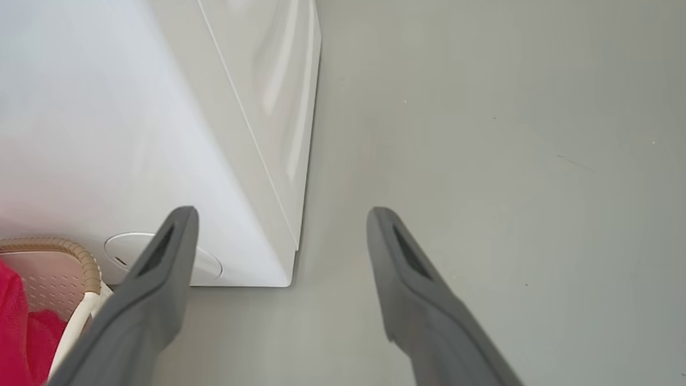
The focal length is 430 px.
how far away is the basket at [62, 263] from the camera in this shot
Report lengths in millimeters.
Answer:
roughly 331 millimeters
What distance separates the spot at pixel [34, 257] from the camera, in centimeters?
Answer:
roughly 33.2 centimeters
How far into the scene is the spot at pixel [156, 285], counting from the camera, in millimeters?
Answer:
roughly 75 millimeters
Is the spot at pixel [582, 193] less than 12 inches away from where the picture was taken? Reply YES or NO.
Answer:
NO
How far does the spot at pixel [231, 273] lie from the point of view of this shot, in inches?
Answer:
roughly 14.7 inches
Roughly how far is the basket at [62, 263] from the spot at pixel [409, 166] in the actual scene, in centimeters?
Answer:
roughly 35.6 centimeters
